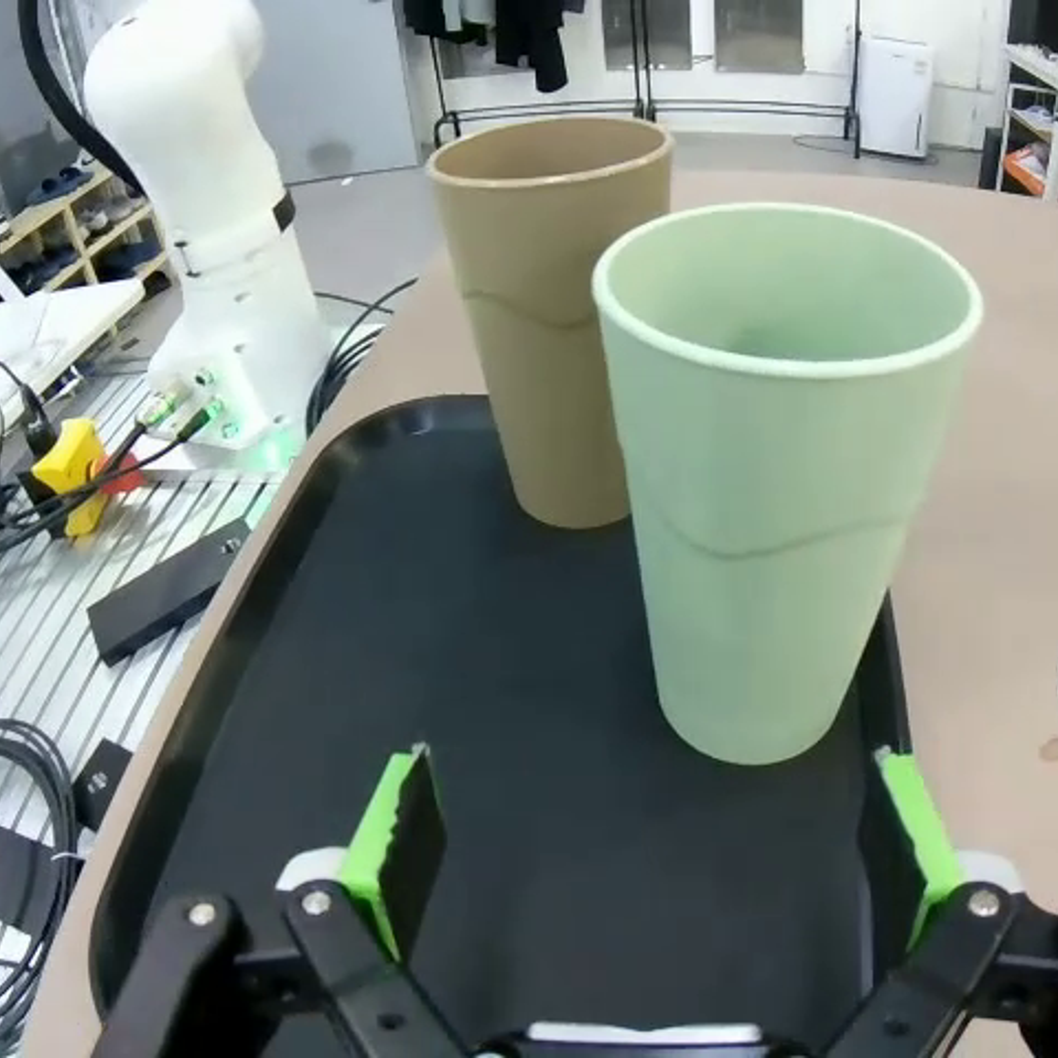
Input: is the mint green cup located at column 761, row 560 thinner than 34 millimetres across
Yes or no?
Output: No.
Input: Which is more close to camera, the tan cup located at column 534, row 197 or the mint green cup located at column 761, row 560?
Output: The mint green cup.
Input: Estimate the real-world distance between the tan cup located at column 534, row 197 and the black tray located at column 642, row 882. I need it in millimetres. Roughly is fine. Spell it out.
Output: Two hundred thirteen millimetres.
